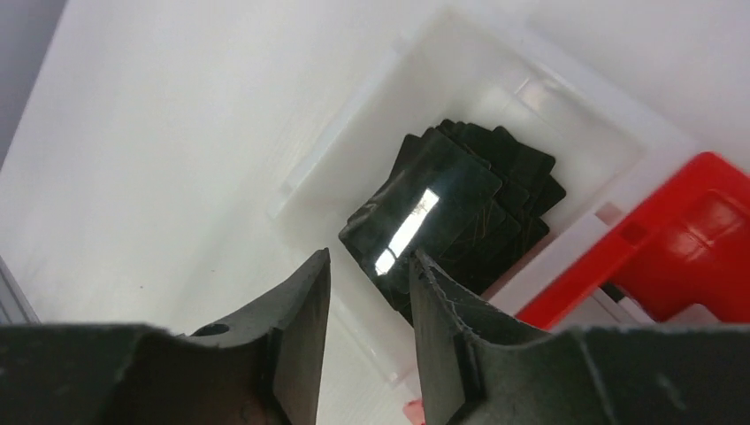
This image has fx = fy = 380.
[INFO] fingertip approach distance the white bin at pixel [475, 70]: 116 millimeters
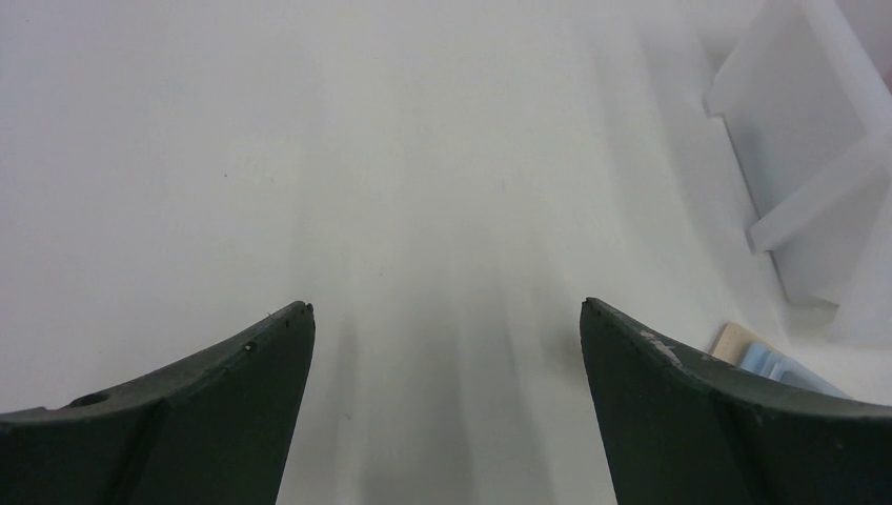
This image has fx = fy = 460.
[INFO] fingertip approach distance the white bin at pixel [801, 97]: 99 millimeters
